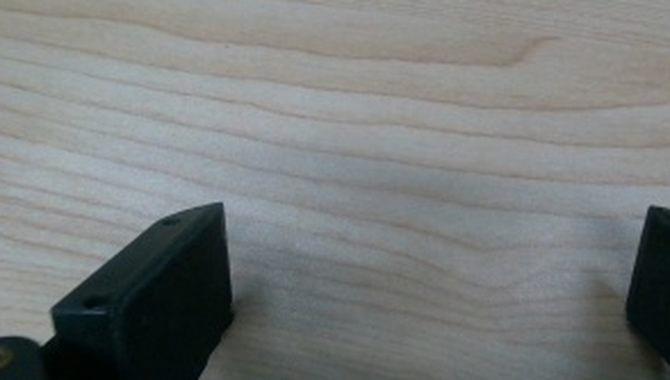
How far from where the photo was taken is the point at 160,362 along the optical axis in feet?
0.224

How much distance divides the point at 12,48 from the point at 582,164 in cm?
15.4

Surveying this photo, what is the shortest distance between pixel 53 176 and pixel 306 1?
0.081m

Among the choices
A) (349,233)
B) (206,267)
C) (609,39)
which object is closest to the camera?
(206,267)

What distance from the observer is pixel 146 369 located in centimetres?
6.5

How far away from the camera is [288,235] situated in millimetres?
110

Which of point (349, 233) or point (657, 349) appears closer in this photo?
point (657, 349)

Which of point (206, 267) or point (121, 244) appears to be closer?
point (206, 267)

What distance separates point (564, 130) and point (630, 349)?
0.053m

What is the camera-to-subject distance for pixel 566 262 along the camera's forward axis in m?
0.101

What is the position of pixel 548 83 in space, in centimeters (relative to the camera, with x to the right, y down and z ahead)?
(5.6, -2.8, 12.5)

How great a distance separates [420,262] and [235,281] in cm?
3.9

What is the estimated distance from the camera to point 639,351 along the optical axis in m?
0.091

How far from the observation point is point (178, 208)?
4.57 inches

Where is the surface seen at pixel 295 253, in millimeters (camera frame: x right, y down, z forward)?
(-8, 14, 108)

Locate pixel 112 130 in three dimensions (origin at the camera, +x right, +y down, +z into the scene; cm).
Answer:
(-5.5, -1.5, 12.9)

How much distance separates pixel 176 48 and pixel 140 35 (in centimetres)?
1.3

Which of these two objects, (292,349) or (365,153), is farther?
(365,153)

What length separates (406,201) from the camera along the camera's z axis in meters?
0.112

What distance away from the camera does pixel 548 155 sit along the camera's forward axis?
11.4 cm

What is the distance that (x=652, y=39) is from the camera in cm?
13.0

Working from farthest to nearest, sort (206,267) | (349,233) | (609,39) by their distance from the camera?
(609,39) → (349,233) → (206,267)

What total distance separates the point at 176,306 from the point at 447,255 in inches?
2.23
